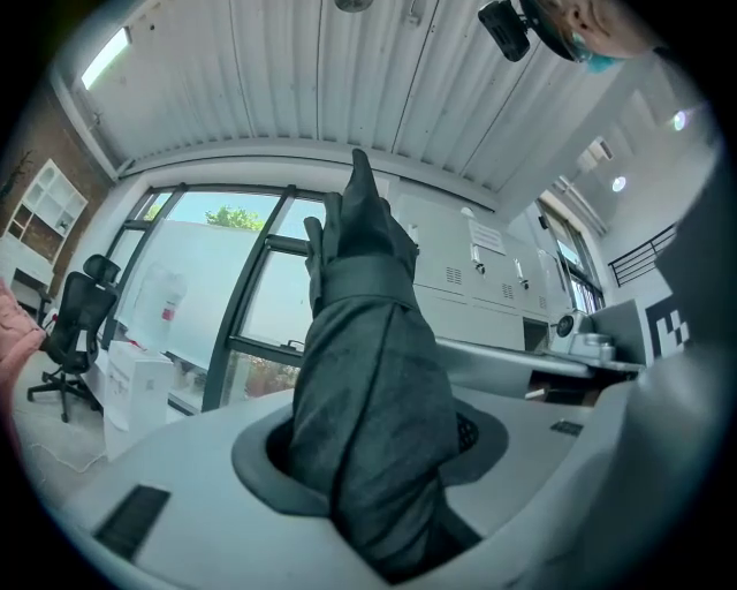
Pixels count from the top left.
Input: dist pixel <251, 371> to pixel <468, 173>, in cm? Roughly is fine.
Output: Roughly 254 centimeters in a straight line.
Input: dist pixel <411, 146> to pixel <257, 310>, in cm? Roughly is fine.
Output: Roughly 188 centimeters in a straight line.
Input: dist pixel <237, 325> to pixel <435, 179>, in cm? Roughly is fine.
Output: Roughly 205 centimeters in a straight line.
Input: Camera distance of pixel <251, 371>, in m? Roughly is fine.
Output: About 1.01 meters.
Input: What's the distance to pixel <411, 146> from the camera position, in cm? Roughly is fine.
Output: 127 centimeters.
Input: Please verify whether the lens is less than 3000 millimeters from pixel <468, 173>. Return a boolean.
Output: True
